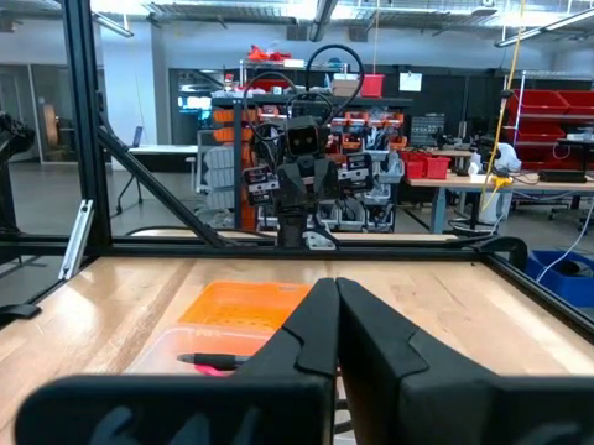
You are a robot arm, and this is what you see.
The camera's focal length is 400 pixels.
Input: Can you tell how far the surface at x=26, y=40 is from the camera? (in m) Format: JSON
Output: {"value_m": 4.29}
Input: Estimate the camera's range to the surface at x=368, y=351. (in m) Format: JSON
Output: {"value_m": 0.07}
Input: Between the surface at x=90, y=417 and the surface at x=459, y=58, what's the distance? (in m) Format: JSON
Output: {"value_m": 4.94}
